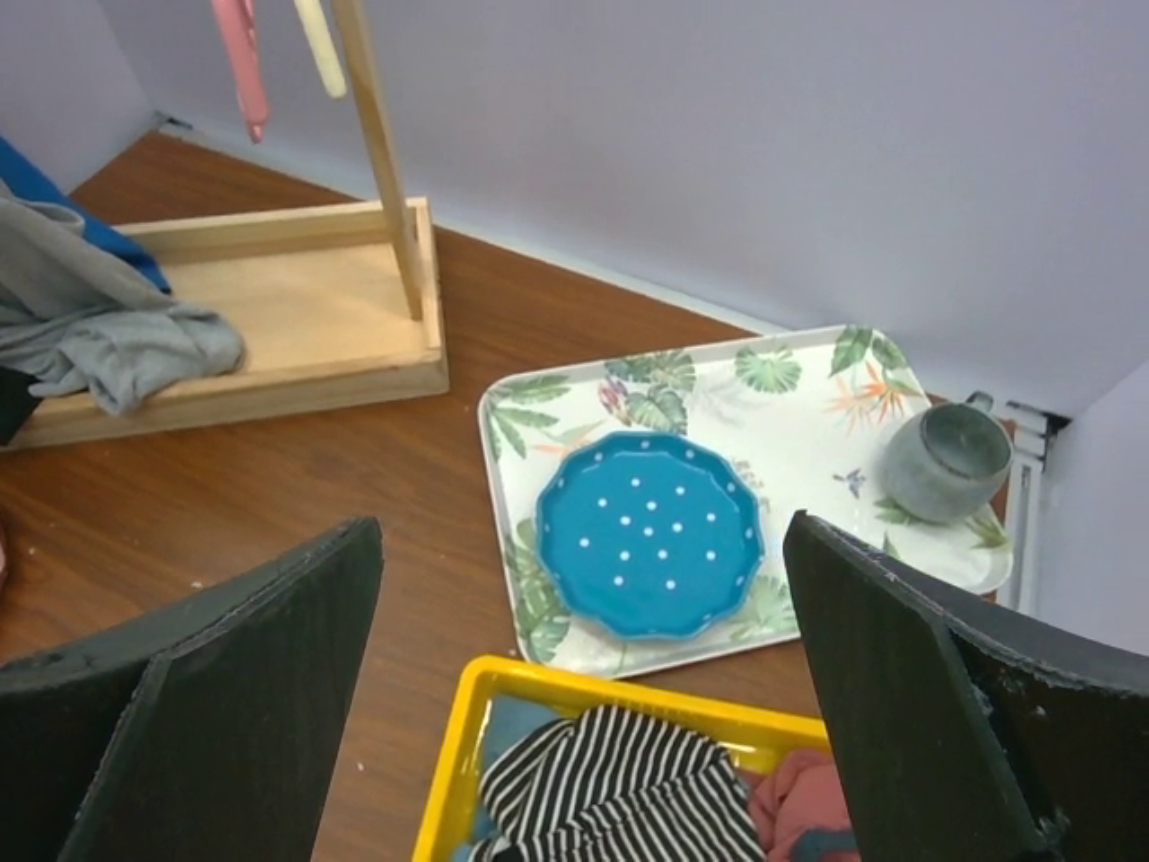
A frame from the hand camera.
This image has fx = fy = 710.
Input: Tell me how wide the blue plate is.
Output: About 193 millimeters.
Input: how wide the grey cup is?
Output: About 112 millimeters.
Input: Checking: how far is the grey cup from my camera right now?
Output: About 620 millimeters.
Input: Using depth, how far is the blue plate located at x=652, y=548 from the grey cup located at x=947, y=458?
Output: About 272 millimeters.
